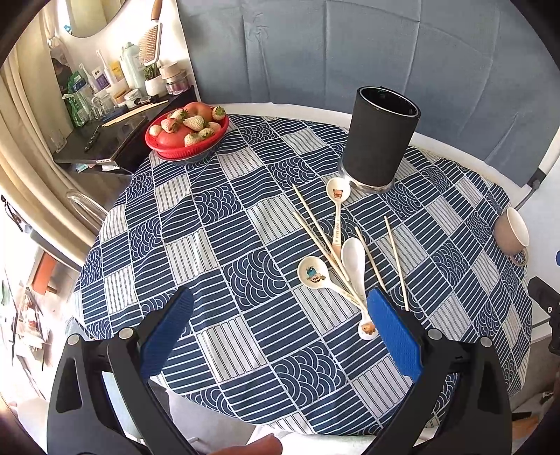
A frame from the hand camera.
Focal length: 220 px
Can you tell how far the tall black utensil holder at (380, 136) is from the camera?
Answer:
~27.2 centimeters.
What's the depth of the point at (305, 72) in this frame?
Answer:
~43.1 centimeters.
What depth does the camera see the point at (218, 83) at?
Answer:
~50.6 centimeters.
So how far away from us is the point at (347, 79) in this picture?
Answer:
~41.4 centimeters.
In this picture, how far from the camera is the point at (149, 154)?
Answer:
~43.9 centimeters.
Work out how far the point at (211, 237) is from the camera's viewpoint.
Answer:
~32.5 centimeters.
